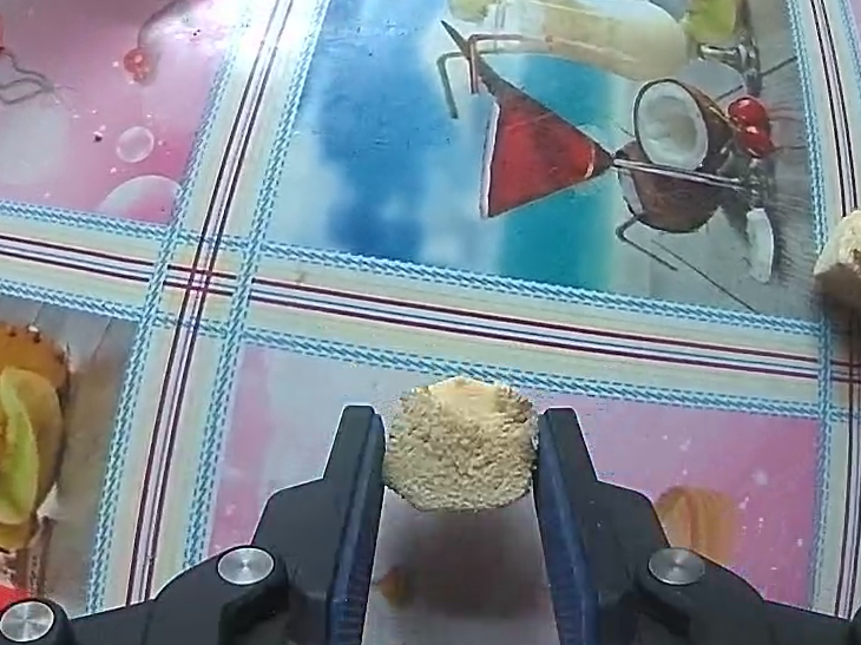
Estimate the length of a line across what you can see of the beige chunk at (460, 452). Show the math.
Actual size ≈ 2.2 cm
Edges: (460, 377), (460, 511)
Size in pixels = 511 - 377 = 134 px
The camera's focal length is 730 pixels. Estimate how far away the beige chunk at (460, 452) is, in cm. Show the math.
Depth = focal length × actual size / size in pixels = 730 × 2.2 / 134 = 12.0 cm
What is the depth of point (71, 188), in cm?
15.6
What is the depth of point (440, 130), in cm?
16.6
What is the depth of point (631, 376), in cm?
14.8
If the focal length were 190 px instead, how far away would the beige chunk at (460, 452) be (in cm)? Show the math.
Depth = focal length × actual size / size in pixels = 190 × 2.2 / 134 = 3.1 cm
